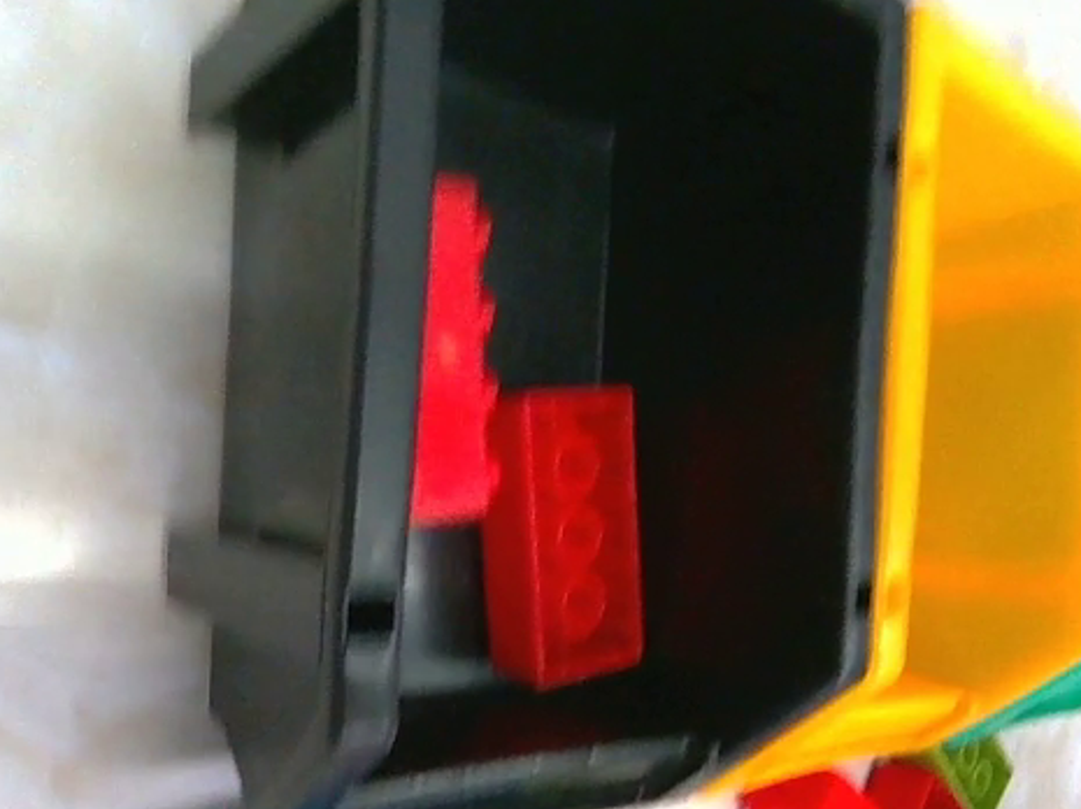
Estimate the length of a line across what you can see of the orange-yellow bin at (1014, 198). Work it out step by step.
True span ≈ 18.0 cm
Edge pixels: (900, 749), (1063, 109)
Span in pixels = √((1063 − 900)² + (749 − 109)²) = 660 px
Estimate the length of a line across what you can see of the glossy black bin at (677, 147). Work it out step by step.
True span ≈ 12.9 cm
Edge pixels: (225, 411), (875, 441)
Span in pixels = √((875 − 225)² + (441 − 411)²) = 651 px
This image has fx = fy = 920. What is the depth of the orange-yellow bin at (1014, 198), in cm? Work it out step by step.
Distance from the camera = focal length × true span / span in pixels = 920 × 18.0 / 660 = 25.1 cm
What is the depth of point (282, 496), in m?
0.149
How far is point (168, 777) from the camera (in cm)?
18.3
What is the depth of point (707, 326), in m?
0.214
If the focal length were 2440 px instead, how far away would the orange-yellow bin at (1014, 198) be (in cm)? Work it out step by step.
Distance from the camera = focal length × true span / span in pixels = 2440 × 18.0 / 660 = 66.5 cm
